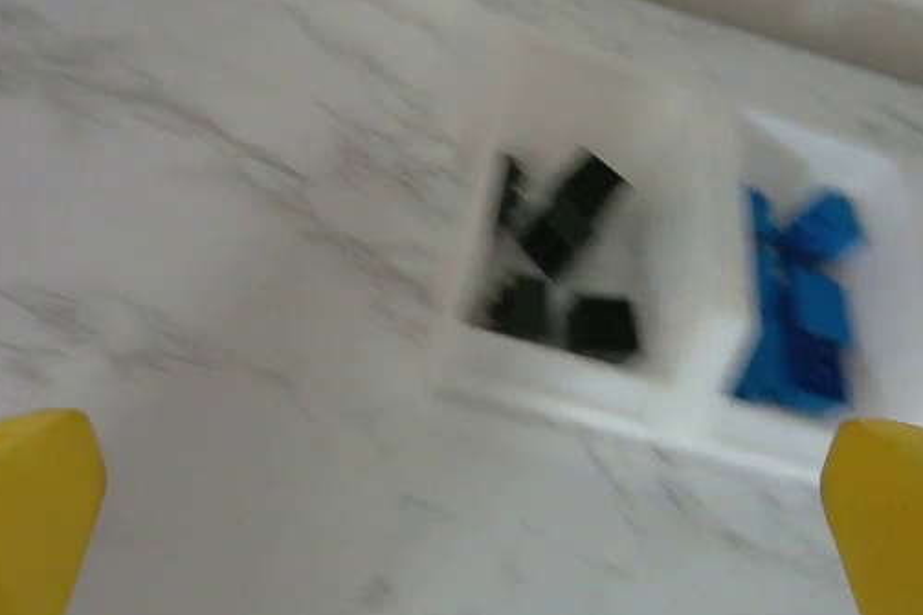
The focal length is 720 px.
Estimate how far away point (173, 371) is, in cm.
30.6
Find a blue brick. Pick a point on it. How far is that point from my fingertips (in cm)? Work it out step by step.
Where the fingertips would meet: at (461, 452), depth ≈ 9.5 cm
Blue brick: at (826, 232), depth ≈ 39.9 cm
Forward = object depth - fingertip depth = 39.9 - 9.5 = 30.4 cm
Right of the fingertips ≈ 20.7 cm
Down from the fingertips ≈ -2.7 cm
Straight-line distance = √(forward² + right² + down²) = √(30.4² + 20.7² + (-2.7)²) = 36.9 cm
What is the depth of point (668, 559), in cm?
32.2
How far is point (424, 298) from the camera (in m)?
0.36
